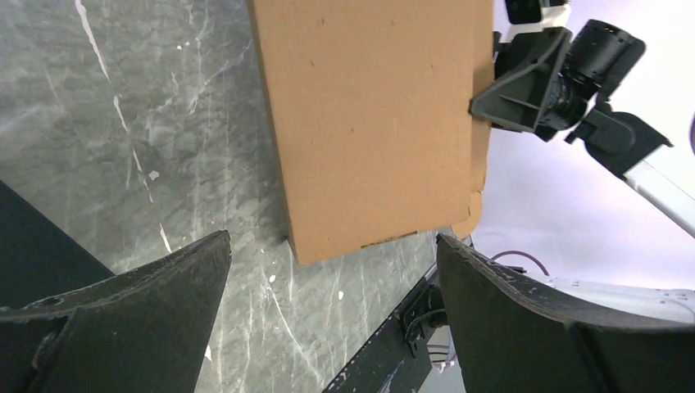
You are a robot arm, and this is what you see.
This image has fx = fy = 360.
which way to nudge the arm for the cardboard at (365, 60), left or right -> Right
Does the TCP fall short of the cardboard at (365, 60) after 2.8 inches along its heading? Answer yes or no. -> Yes
